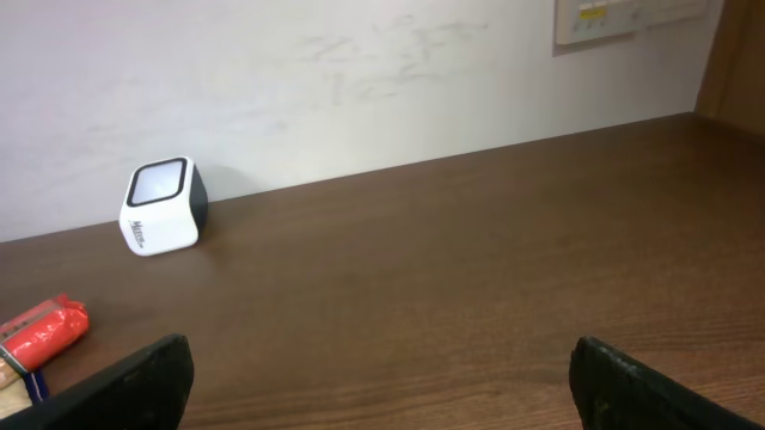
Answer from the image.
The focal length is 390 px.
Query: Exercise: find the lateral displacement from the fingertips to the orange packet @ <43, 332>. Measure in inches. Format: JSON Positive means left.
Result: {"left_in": 12.4}
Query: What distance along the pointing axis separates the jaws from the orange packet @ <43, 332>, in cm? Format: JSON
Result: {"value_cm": 20.6}
